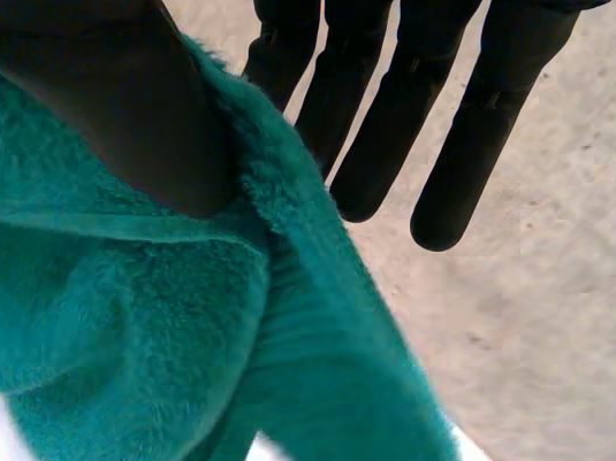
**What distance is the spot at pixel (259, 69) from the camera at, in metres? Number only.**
0.139

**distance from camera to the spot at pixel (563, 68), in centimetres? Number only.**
51.7

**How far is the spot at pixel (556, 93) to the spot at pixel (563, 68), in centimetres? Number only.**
2.8

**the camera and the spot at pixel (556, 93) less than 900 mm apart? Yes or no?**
yes

